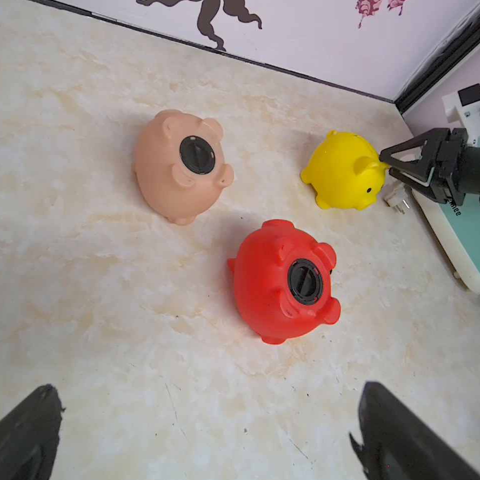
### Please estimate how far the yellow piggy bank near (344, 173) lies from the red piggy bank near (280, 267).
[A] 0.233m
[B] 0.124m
A

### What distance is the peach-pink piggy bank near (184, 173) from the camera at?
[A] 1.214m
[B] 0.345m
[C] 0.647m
B

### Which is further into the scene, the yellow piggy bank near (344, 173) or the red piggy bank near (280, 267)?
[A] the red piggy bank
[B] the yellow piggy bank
B

